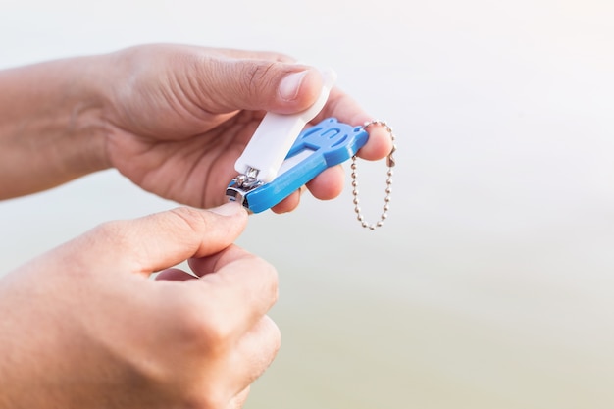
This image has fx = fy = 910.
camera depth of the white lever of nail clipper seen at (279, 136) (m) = 0.372
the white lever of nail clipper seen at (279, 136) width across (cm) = 1.6
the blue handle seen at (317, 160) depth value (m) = 0.384
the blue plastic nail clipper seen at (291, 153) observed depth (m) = 0.391
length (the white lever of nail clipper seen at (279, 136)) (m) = 0.055
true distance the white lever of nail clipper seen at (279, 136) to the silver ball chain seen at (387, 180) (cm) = 6.0
